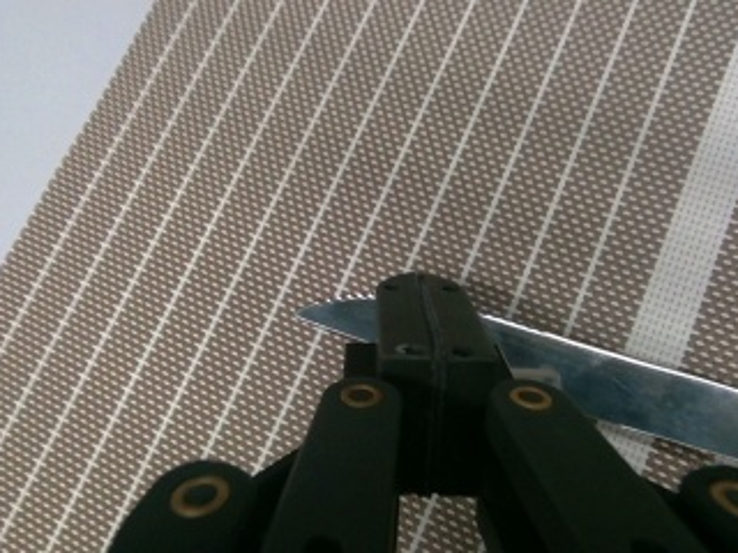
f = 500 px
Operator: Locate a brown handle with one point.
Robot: Not visible
Operator: Does this frame include the brown striped woven placemat?
Robot: Yes
